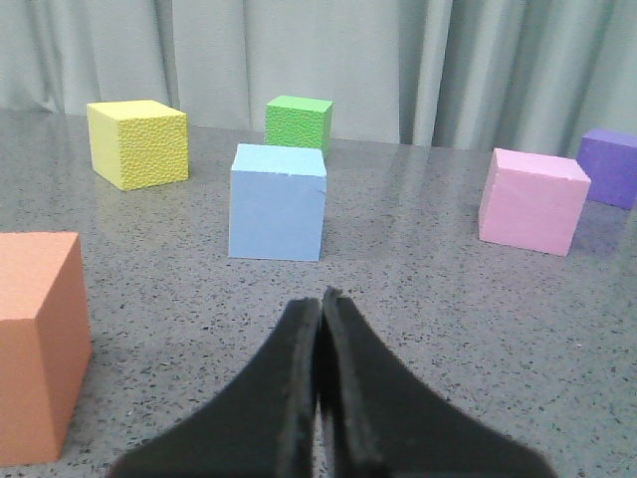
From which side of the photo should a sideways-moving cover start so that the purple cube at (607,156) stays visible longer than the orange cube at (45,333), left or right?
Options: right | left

left

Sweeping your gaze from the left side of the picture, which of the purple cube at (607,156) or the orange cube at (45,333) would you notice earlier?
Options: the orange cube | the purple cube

the orange cube

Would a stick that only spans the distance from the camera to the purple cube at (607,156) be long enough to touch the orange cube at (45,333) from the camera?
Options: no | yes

yes

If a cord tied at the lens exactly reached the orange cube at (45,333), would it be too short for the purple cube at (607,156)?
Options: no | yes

yes

